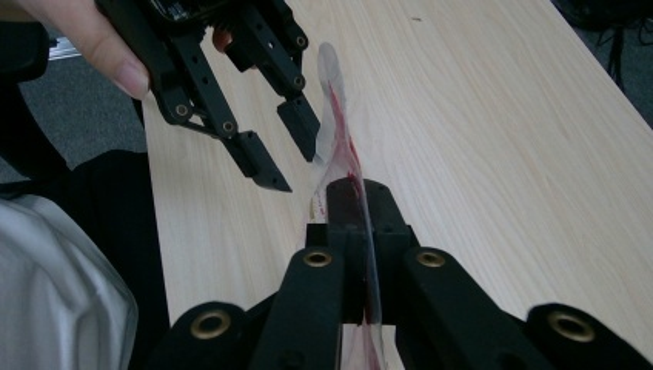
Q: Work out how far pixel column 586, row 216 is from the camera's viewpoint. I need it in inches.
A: Approx. 14.5 inches.
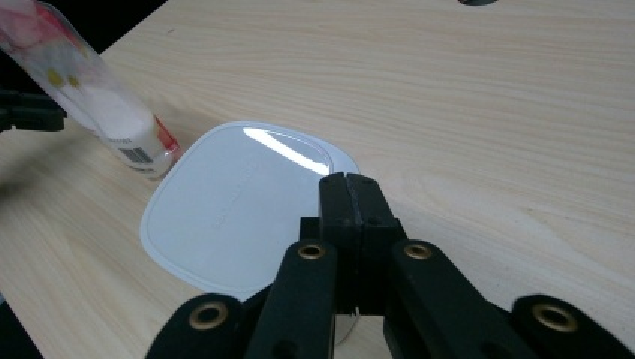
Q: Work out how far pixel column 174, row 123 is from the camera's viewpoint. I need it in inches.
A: Approx. 14.9 inches.
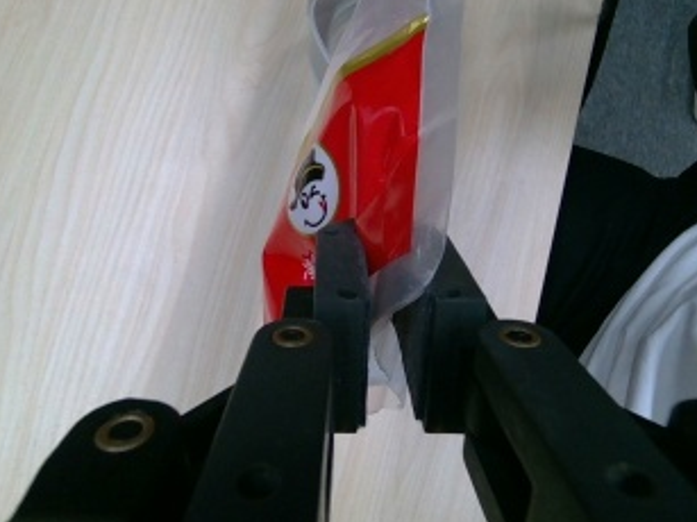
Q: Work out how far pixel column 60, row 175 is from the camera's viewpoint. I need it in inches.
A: Approx. 13.8 inches.
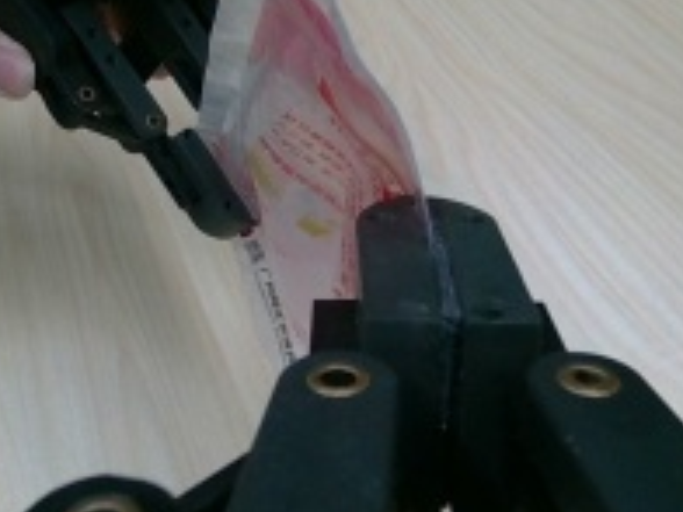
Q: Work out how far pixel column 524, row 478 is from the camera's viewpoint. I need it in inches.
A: Approx. 3.1 inches.
